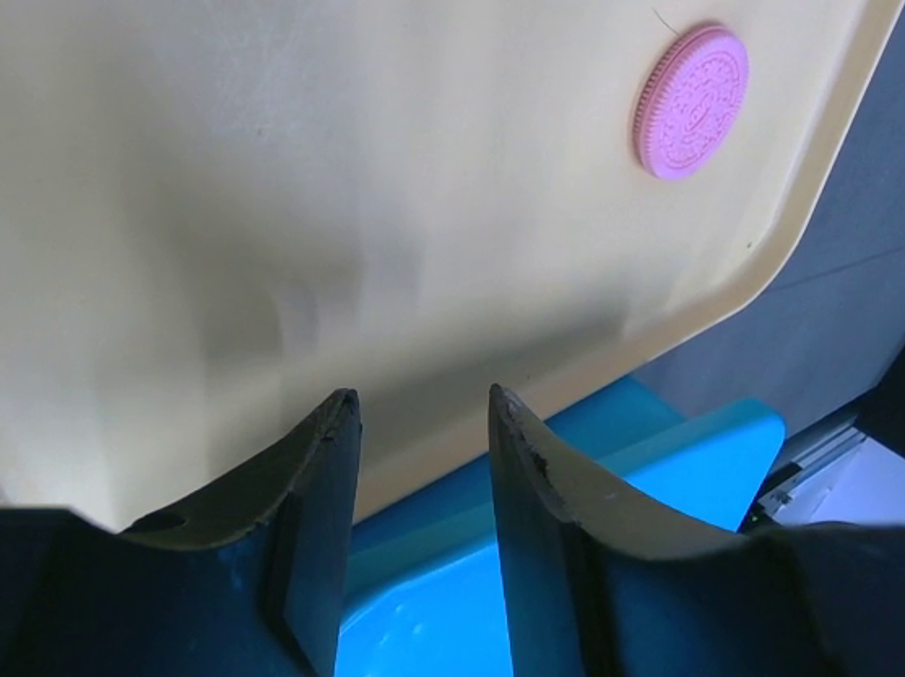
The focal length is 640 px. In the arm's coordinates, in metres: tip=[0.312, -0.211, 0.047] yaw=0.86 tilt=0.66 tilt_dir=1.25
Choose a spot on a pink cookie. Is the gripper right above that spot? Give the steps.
Pink cookie: at (692, 94)
Where the gripper would land: (356, 340)
Offset right in the image: about 0.113 m
Offset up in the image: about 0.047 m
Image right, in the arm's axes = (cos(yaw), sin(yaw)) = (cos(0.86), sin(0.86)) = (0.652, 0.758)
Image up, in the arm's axes = (-sin(yaw), cos(yaw)) = (-0.758, 0.652)
Move = offset right * image right + offset up * image up = 0.113 * (0.652, 0.758) + 0.047 * (-0.758, 0.652) = (0.038, 0.116) m
Goal = tip + move = (0.312, -0.211) + (0.038, 0.116) = (0.350, -0.095) m
Distance to move = sqrt(0.038^2 + 0.116^2) = 0.122 m
Lined up (within 0.02 m)? 0.122 >= 0.02, so no
